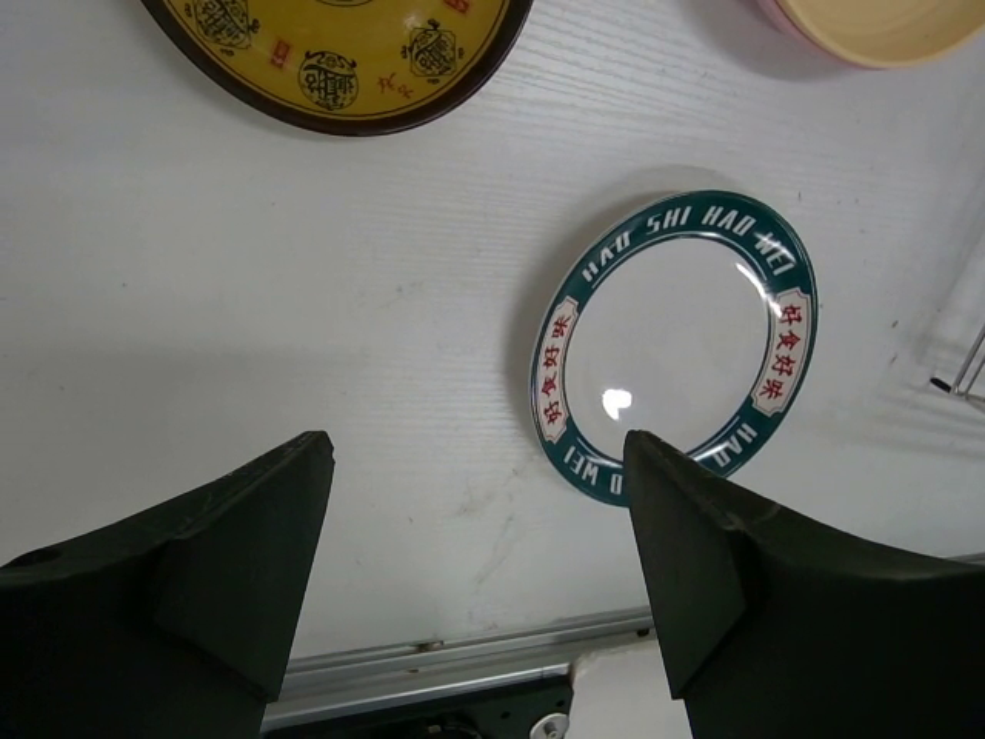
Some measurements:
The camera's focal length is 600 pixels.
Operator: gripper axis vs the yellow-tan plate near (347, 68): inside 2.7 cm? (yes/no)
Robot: No.
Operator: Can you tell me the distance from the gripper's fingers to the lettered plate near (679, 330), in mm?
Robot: My estimate: 212 mm.
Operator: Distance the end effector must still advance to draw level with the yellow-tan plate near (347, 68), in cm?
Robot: Estimated 15.3 cm.
